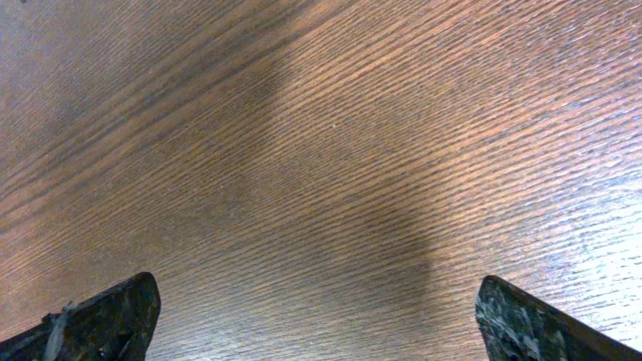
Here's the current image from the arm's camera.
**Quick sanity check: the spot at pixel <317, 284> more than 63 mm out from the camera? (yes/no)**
yes

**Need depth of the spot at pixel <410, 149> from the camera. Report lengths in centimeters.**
12.6

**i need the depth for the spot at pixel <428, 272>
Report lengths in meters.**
0.125

